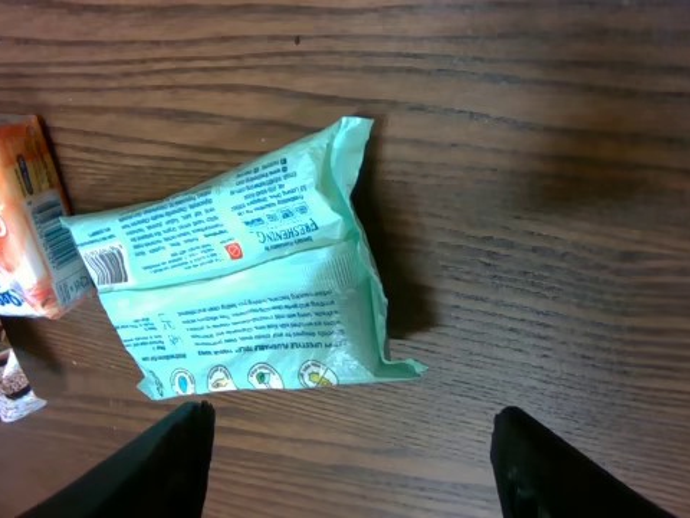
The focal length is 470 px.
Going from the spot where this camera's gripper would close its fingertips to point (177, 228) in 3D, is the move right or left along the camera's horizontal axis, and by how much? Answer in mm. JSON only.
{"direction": "left", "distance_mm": 53}

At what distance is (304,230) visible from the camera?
129 millimetres

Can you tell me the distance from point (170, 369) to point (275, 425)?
0.054 metres

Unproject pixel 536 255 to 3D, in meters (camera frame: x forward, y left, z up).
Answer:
(0.129, -0.054, 0.001)

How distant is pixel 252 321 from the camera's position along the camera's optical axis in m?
0.146

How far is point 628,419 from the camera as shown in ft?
0.457

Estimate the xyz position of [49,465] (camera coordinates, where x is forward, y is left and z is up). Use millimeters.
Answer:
(295, 186, -130)

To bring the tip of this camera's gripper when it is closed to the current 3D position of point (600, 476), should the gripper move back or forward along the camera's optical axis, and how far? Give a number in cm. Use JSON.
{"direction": "back", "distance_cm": 3.1}

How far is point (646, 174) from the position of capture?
4.38 inches

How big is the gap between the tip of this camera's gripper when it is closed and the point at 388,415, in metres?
0.084

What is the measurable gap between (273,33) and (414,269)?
79 millimetres

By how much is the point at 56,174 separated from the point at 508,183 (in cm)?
16.5

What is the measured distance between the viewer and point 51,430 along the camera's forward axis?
0.903 feet

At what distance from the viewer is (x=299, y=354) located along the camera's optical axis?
0.140 meters

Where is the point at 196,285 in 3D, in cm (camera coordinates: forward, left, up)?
(15.0, 4.7, -0.8)

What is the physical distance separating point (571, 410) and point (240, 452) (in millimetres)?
145

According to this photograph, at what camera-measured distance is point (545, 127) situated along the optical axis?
11.5 centimetres

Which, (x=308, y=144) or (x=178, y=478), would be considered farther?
(x=308, y=144)

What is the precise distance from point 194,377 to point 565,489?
13.0 cm

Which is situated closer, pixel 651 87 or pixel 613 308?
pixel 651 87

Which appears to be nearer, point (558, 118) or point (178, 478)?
point (178, 478)

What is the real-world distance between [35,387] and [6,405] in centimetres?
3.2

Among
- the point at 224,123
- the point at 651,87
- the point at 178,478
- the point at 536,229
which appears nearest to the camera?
the point at 178,478

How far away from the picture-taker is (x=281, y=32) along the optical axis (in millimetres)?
129

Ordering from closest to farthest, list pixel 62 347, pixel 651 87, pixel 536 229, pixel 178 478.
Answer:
pixel 178 478 < pixel 651 87 < pixel 536 229 < pixel 62 347

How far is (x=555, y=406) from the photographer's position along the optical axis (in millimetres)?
147

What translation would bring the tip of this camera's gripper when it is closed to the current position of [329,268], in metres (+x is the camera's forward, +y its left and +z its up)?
(0.033, 0.006, 0.032)
